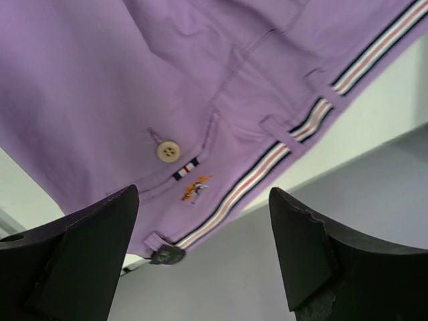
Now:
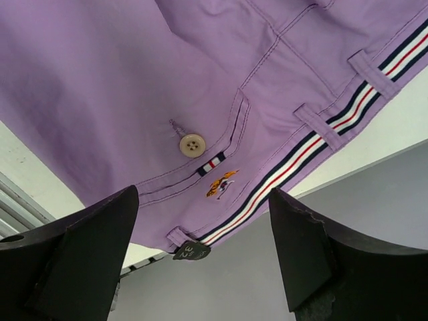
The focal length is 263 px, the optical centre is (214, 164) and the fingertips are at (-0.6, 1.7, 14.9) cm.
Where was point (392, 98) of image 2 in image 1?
[345, 111]
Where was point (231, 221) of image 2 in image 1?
[205, 225]
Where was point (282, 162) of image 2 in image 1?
[250, 169]
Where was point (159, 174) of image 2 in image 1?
[136, 179]
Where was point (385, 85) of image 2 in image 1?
[338, 100]
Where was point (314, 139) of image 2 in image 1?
[279, 147]
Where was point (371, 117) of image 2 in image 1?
[328, 127]
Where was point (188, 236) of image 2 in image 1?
[165, 240]
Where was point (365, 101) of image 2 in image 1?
[322, 113]
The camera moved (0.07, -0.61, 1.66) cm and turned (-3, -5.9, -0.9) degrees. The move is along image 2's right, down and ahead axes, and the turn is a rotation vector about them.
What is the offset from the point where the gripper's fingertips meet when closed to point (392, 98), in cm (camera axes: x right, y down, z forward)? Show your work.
In image 1: (345, 111)
Lens distortion: small
With the camera's turn undone = (345, 111) rotated by (3, 5.9, 0.9) degrees = (384, 95)
Shift in x = 384 - 392 = -8 px, too small to triangulate
Depth ≈ 22.7 cm
Right of the camera ≈ 15.7 cm
Down from the camera ≈ -5.8 cm
From the fingertips = (right, down, depth) - fingertips = (15.7, -5.8, 22.7) - (-0.6, 1.7, 14.9) = (16.3, -7.5, 7.8) cm
Between the fingers? no
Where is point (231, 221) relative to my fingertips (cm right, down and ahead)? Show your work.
In image 1: (205, 225)
Lens distortion: small
With the camera's turn undone = (205, 225) rotated by (3, 5.9, 0.9) degrees = (231, 211)
Shift in y = 211 - 221 = -10 px
Pixels from centre = 211 - 164 = 47 px
Depth = (focal length * move down - pixels from centre * move ahead) / shift = (263 * (-0.61) - 47 * 1.66) / (-10) = (-160.43 - 78.02) / (-10) = -238.45 / (-10) = 23.8 cm
Right of the camera = (x - centre x) * depth / focal length = (231 - 214) * 23.8 / 263 = 1.5 cm
Down from the camera = (y - centre y) * depth / focal length = (221 - 164) * 23.8 / 263 = 5.2 cm
From the fingertips = (right, down, depth) - fingertips = (1.5, 5.2, 23.8) - (-0.6, 1.7, 14.9) = (2.1, 3.5, 8.9) cm
Between the fingers? no
